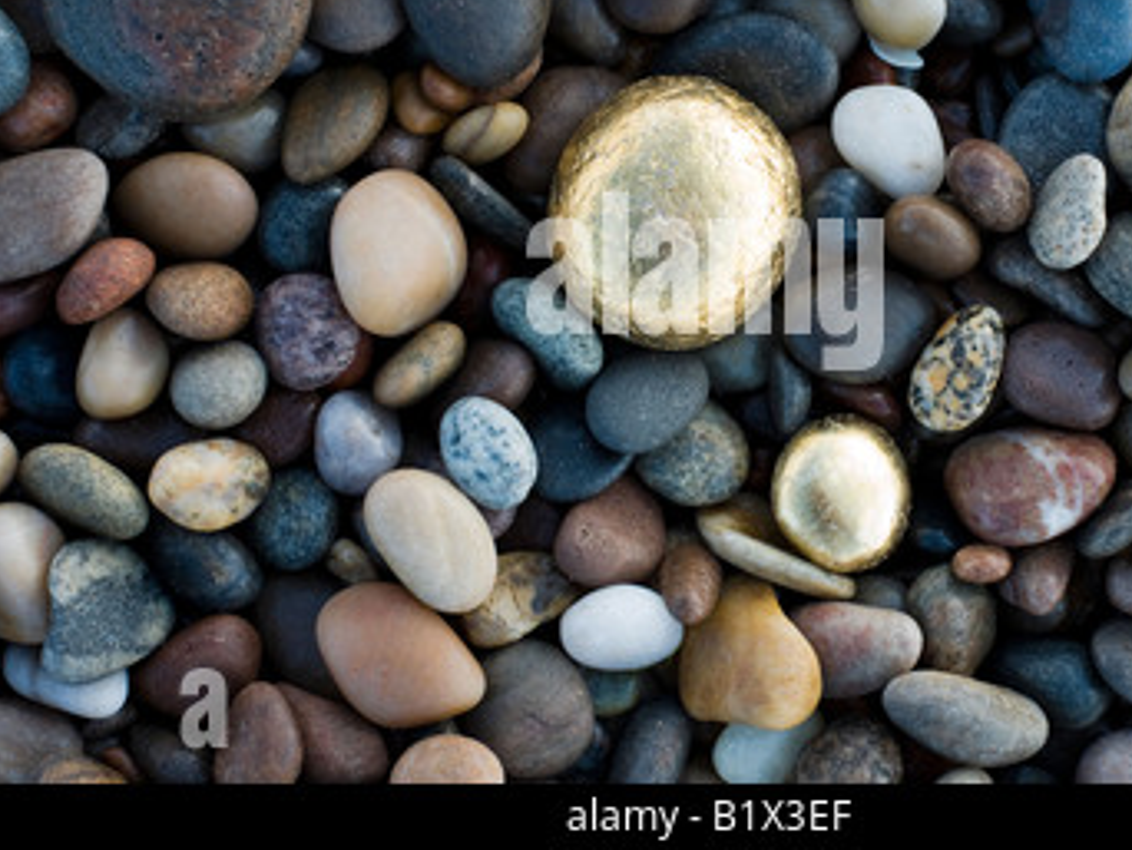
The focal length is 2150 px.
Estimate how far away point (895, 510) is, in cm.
52.0
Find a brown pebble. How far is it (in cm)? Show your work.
Position in the image: (196, 653)
Opposite edges: (134, 692), (256, 633)
Span in pixels = √((256 - 134)² + (692 - 633)²) = 136 px
True span ≈ 3.2 cm
Distance from the camera = focal length × true span / span in pixels = 2150 × 3.2 / 136 = 50.6 cm
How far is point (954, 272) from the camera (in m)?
0.53
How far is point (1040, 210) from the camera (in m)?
0.52
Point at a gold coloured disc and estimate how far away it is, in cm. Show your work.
Position in the image: (673, 213)
Opposite edges: (640, 342), (709, 81)
Span in pixels = √((709 - 640)² + (342 - 81)²) = 270 px
True span ≈ 6.4 cm
Distance from the camera = focal length × true span / span in pixels = 2150 × 6.4 / 270 = 51.0 cm
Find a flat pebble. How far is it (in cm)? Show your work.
Position in the image: (395, 656)
Opposite edges: (326, 606), (474, 706)
Span in pixels = √((474 - 326)² + (706 - 606)²) = 179 px
True span ≈ 4.2 cm
Distance from the camera = focal length × true span / span in pixels = 2150 × 4.2 / 179 = 50.4 cm
